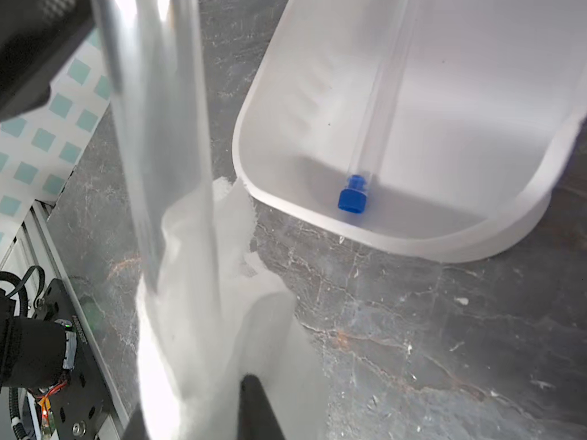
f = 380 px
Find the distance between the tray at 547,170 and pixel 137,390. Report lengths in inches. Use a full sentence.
As the crow flies, the tray at 547,170 to pixel 137,390 is 12 inches.
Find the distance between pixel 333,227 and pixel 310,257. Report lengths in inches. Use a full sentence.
As the crow flies, pixel 333,227 to pixel 310,257 is 3 inches.
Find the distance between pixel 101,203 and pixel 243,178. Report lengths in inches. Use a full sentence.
As the crow flies, pixel 101,203 to pixel 243,178 is 12 inches.
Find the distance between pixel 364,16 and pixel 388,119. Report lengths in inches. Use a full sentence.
As the crow flies, pixel 364,16 to pixel 388,119 is 3 inches.
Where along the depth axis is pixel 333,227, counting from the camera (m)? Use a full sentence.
From where the picture was taken, pixel 333,227 is about 0.19 meters away.
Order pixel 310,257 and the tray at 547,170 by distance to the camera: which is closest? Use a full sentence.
Between pixel 310,257 and the tray at 547,170, the lens is nearest to the tray at 547,170.
